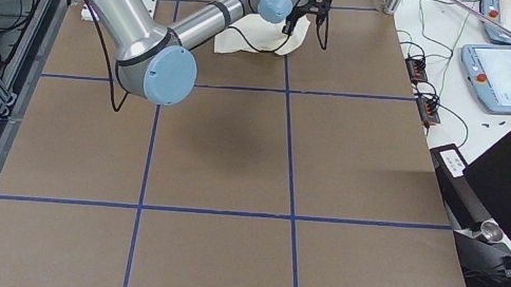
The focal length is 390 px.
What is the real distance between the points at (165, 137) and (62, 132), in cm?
30.3
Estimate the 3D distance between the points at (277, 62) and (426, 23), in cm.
70.6
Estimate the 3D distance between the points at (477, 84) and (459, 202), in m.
0.479
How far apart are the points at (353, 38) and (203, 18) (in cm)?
65.5
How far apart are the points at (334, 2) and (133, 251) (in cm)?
109.8
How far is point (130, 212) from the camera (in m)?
1.011
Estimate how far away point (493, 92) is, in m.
1.314
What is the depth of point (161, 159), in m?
1.096
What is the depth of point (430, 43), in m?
1.496
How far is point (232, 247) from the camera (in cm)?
96.1
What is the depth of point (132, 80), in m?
0.751
